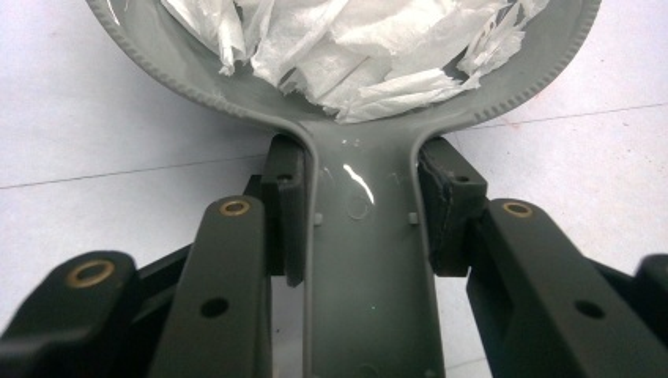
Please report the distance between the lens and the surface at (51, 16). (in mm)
Looks like 140 millimetres.
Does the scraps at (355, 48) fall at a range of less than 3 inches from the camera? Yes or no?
no
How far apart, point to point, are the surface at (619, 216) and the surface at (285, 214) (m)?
0.149 metres
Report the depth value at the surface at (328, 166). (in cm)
The surface at (328, 166) sits about 9.3 centimetres away.
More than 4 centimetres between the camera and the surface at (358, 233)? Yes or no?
yes
